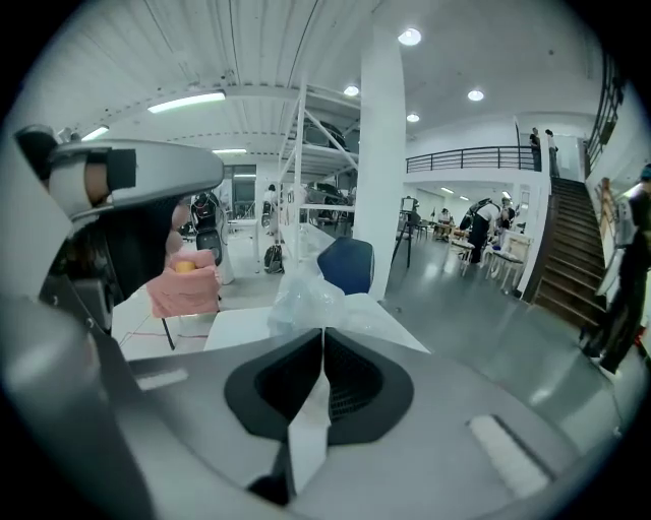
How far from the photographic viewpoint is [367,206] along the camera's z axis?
3.474ft

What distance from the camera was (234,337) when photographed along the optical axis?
0.409 m

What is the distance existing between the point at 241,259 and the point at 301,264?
2.137 metres

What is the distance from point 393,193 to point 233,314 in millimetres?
1175

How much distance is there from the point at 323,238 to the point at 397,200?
1.092 m

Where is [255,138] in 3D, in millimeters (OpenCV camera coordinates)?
(-1995, -3310, 3571)

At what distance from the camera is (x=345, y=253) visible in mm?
1039

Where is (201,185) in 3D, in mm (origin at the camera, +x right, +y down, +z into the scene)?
(-84, -47, 83)

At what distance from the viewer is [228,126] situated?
2732 millimetres

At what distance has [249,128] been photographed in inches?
118.67

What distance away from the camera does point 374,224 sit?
1.075 m

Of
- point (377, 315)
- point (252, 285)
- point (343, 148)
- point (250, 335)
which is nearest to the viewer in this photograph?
point (250, 335)

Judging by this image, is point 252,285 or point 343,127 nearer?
point 343,127

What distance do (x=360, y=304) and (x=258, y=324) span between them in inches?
15.64

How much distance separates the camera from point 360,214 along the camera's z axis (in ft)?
3.685

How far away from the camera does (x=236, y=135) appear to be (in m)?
3.242

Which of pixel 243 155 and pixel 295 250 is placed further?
pixel 243 155
